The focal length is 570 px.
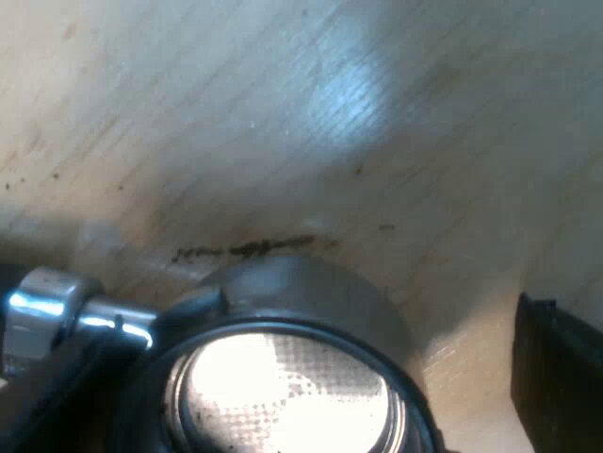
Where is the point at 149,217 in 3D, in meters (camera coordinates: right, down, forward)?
(-0.037, -0.004, 0.132)

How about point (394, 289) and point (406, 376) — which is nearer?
point (406, 376)

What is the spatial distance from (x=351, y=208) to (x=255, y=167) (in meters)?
0.02

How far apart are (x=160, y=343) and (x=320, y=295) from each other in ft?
0.09

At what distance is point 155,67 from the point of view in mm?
120

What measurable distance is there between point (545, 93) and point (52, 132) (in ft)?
0.34

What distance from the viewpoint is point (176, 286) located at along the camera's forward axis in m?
0.14

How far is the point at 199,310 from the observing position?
0.325 ft

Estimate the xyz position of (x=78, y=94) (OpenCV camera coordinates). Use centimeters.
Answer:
(-5.0, -3.0, 12.5)

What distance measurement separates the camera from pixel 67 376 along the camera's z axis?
0.08m

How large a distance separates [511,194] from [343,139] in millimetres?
36

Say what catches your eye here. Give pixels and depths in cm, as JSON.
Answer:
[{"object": "basket", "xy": [292, 387], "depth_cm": 11.8}]

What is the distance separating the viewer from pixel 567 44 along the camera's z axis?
0.11 metres

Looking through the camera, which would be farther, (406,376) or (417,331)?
(417,331)

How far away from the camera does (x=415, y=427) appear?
104 mm

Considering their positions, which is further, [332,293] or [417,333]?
[417,333]

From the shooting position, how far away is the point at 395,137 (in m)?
0.12

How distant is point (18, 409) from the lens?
0.07m
